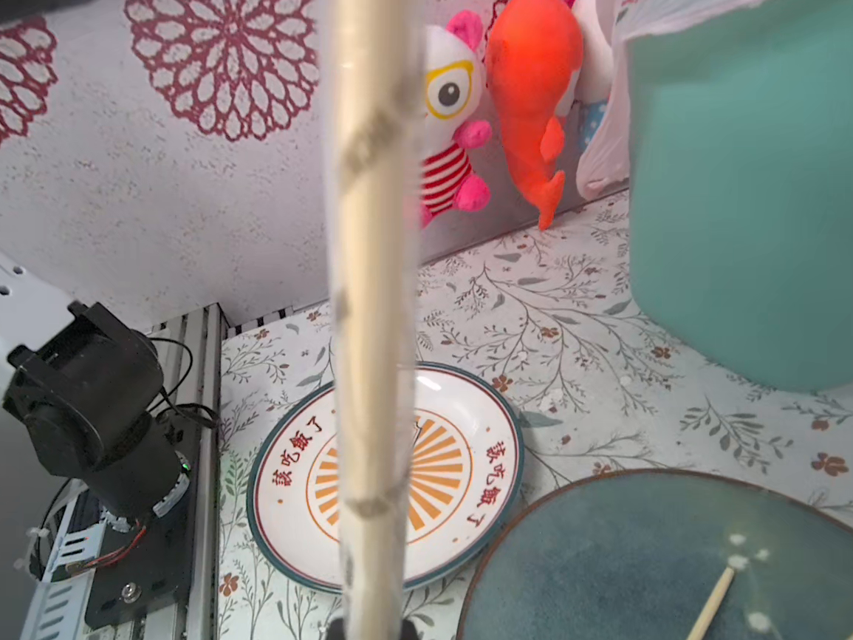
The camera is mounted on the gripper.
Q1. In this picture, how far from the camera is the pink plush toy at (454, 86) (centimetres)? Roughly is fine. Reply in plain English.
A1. Close to 50 centimetres.

